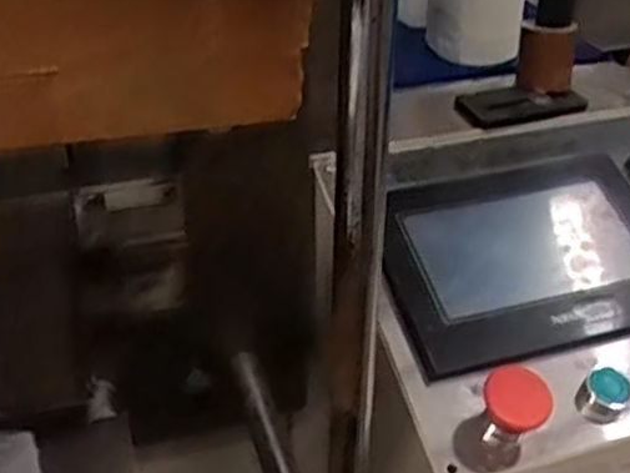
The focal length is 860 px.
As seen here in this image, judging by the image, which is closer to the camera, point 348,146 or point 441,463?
point 348,146

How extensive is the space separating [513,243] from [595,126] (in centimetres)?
13.7

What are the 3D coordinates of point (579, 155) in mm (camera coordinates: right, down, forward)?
(205, -63, 658)

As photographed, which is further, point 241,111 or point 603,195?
point 603,195

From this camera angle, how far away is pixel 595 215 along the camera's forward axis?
0.613 meters

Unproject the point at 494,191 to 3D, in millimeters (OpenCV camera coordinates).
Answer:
(133, -33, 633)

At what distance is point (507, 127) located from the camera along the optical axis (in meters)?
0.661

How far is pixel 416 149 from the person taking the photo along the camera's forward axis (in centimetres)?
64.6

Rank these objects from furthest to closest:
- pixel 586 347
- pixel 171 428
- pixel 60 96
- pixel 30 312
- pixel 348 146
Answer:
pixel 171 428 → pixel 586 347 → pixel 30 312 → pixel 348 146 → pixel 60 96

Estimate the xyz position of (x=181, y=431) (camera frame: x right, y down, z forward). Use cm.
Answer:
(-11.2, 16.4, 74.1)

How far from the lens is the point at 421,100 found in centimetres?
72.6

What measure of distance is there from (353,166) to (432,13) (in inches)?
20.45

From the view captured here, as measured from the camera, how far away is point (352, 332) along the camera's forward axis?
1.215ft

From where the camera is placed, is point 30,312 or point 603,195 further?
point 603,195

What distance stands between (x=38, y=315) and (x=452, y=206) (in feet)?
0.955

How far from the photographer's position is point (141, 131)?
0.831 ft

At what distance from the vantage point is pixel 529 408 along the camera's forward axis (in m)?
0.479

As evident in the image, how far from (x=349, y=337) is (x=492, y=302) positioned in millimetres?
220

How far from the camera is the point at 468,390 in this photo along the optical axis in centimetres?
52.7

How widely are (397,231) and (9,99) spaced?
0.369 m

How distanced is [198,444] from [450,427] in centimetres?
30.0

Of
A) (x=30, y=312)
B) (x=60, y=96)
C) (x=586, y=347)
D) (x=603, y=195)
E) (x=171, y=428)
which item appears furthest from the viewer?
(x=171, y=428)

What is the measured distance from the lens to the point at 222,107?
256 mm
